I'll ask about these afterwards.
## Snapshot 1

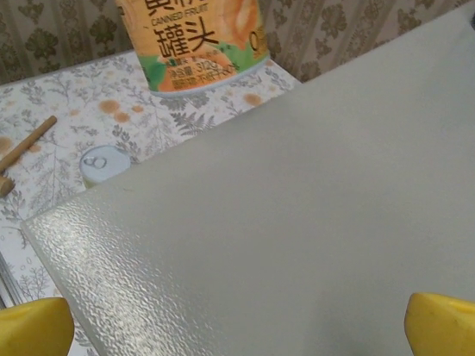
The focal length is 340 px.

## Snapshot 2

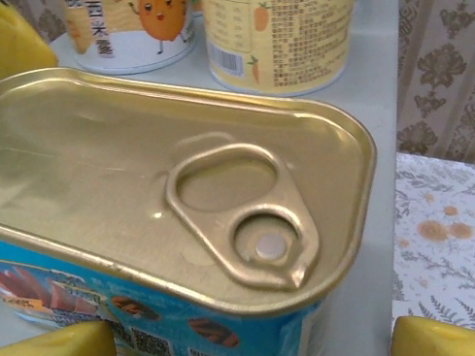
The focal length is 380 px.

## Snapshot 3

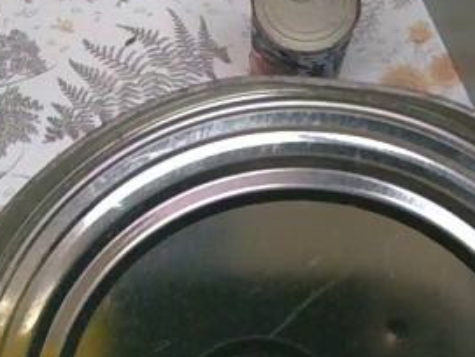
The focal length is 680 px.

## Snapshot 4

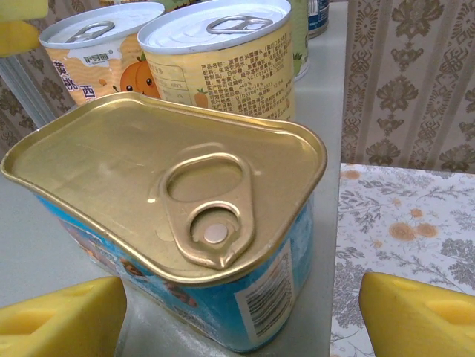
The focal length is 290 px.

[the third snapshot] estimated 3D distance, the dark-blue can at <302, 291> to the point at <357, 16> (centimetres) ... 39.5
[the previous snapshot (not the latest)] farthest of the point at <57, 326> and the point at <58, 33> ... point at <58, 33>
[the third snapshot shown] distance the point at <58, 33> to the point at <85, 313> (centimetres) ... 51.6
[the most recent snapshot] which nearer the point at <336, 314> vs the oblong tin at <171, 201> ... oblong tin at <171, 201>
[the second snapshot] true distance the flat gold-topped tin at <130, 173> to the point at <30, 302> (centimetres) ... 4.5
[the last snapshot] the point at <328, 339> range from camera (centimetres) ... 8.7
